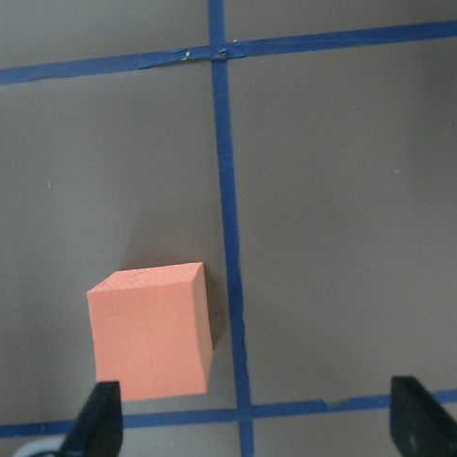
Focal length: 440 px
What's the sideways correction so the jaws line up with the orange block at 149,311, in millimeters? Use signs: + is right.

-50

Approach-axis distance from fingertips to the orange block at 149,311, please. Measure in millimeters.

75

